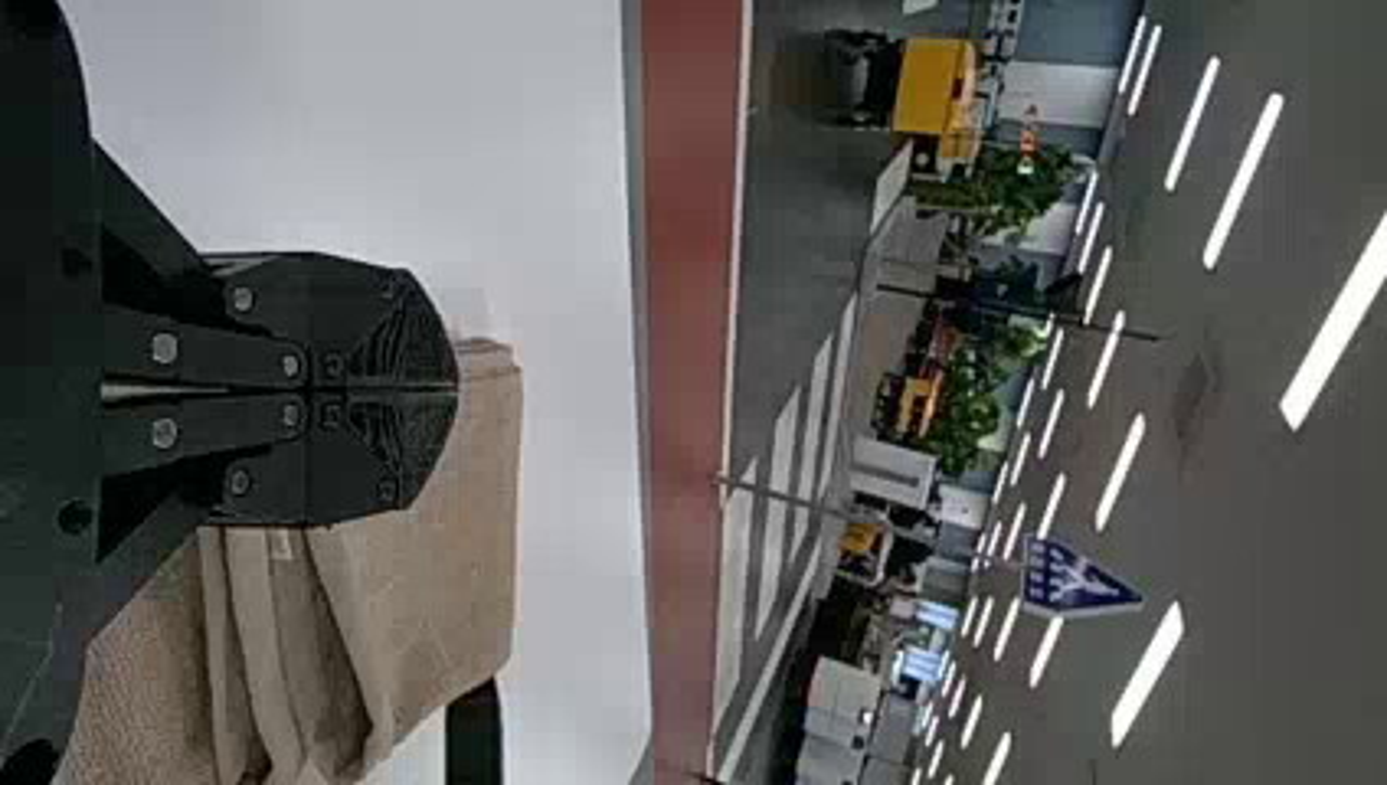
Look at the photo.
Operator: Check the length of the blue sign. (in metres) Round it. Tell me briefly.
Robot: Roughly 0.5 metres.
